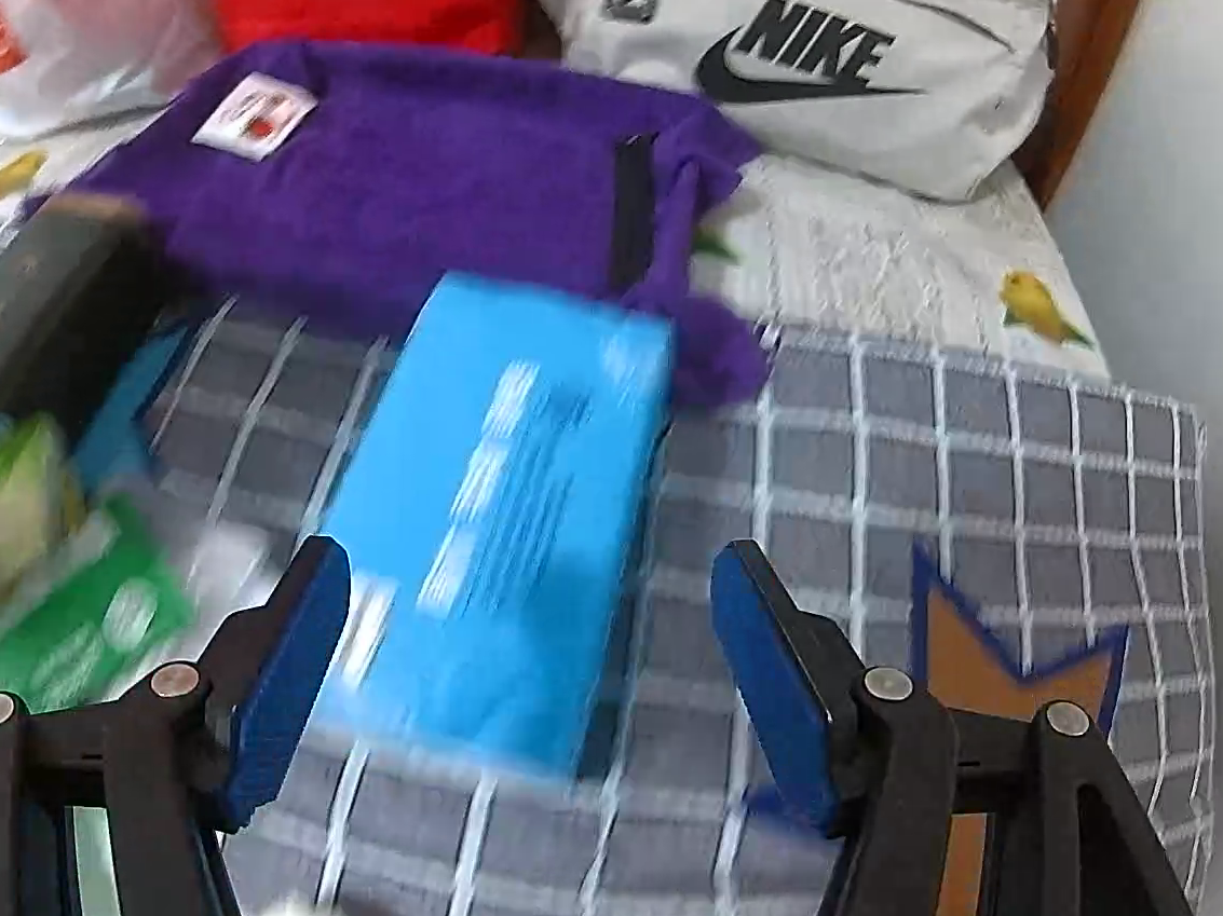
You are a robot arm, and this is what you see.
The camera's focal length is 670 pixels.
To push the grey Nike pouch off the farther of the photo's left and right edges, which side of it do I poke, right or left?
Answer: right
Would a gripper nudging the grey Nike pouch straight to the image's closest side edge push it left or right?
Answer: right
